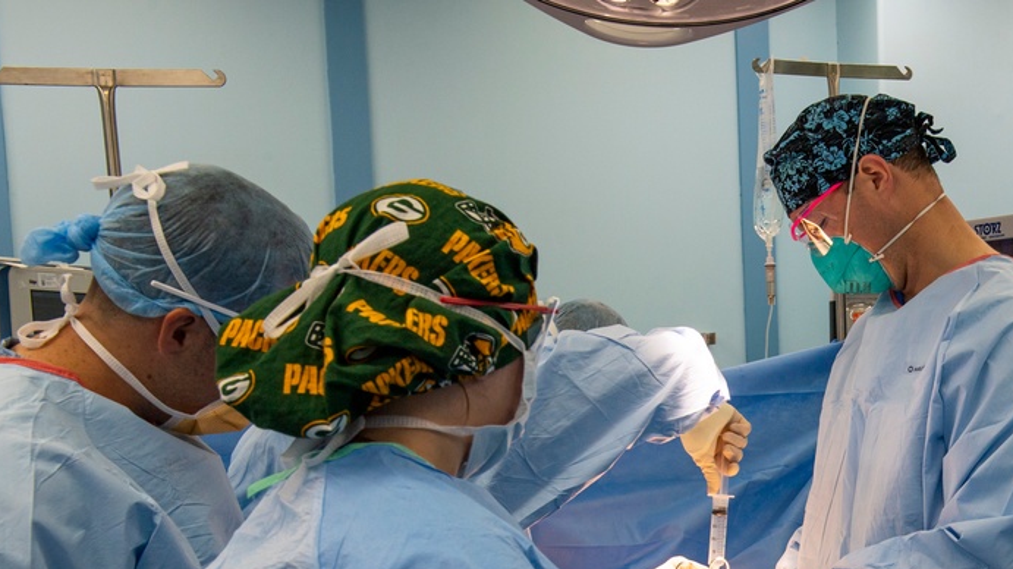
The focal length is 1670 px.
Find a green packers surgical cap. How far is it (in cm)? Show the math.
Position in the image: (383, 311)
Endpoints: (225, 399), (521, 235)
Size in the image = √((521 − 225)² + (399 − 235)²) = 338 px
True size ≈ 28.5 cm
Depth = focal length × true size ÷ size in the image = 1670 × 28.5 ÷ 338 = 140.8 cm
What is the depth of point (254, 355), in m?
1.426
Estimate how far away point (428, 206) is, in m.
1.435
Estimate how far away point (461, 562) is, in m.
1.323
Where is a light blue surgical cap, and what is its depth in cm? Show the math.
Position in the image: (197, 235)
Endpoints: (21, 252), (311, 238)
Size in the image = √((311 − 21)² + (252 − 238)²) = 290 px
True size ≈ 30.7 cm
Depth = focal length × true size ÷ size in the image = 1670 × 30.7 ÷ 290 = 176.8 cm
